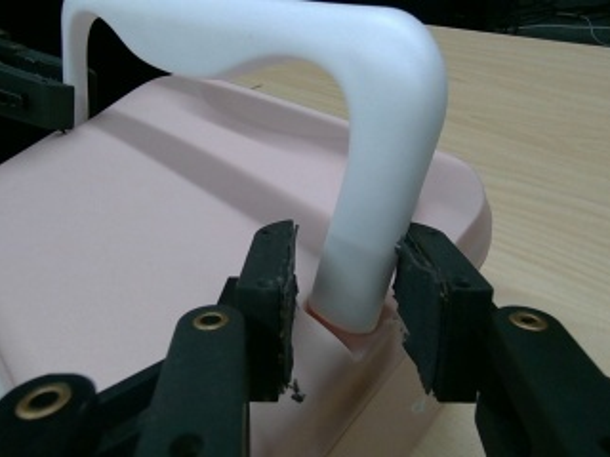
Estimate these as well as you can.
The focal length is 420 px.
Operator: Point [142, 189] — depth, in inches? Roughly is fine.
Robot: 7
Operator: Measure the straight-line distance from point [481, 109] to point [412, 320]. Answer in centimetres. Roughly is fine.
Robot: 38
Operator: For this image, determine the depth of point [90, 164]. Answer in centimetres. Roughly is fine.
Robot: 20
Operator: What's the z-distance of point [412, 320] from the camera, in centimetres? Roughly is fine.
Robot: 8
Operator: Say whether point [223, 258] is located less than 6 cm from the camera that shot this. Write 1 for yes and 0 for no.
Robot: 0
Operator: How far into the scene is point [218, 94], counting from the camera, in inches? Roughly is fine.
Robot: 9
